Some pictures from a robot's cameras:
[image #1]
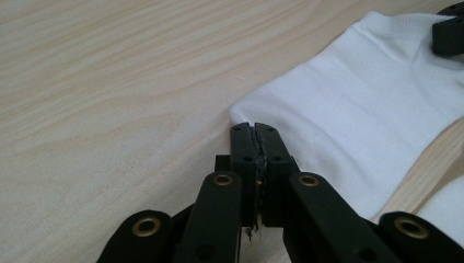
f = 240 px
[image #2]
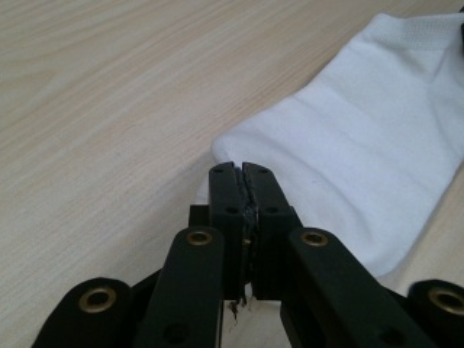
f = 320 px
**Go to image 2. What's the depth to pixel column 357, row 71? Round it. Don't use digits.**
Eighteen centimetres.

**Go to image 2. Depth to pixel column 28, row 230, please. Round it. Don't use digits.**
Thirteen centimetres.

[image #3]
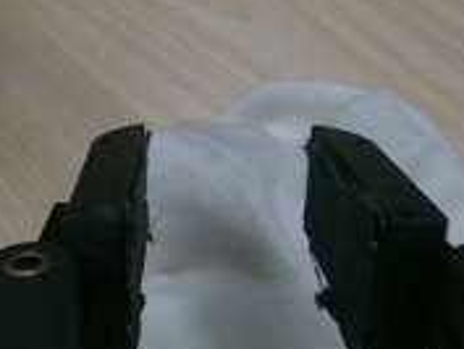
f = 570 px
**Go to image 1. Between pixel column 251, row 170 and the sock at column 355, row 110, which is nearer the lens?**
Pixel column 251, row 170.

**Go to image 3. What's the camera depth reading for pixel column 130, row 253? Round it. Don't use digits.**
Seven centimetres.

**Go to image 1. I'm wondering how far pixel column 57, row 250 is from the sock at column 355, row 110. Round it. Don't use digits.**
Sixteen centimetres.

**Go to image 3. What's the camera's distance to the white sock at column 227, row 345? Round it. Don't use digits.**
Thirteen centimetres.

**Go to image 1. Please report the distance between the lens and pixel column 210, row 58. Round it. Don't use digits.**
Fourteen centimetres.

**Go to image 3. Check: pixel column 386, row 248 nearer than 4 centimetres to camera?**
Nope.

